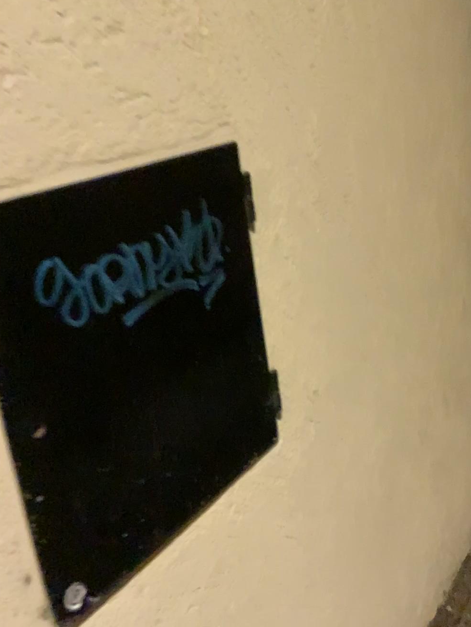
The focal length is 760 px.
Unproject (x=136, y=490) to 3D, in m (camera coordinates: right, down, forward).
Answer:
(-0.13, 0.23, 1.02)

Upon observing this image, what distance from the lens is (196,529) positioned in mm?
1147

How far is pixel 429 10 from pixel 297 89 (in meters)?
0.77

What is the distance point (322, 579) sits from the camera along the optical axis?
149cm

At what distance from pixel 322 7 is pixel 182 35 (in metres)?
0.44

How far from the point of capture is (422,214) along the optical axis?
6.06ft

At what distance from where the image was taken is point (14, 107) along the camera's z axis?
82 cm

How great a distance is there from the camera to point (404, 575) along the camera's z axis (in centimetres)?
185

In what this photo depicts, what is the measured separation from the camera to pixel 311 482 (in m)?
1.43

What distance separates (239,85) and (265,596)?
855 millimetres

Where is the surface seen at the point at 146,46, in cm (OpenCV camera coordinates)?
(-11, -35, 99)

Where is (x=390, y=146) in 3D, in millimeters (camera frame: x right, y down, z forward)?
(343, -370, 1672)

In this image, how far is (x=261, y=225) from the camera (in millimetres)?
1246

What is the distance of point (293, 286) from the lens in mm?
1348

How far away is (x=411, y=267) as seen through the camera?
1796 millimetres

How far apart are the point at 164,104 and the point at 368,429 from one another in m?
0.87
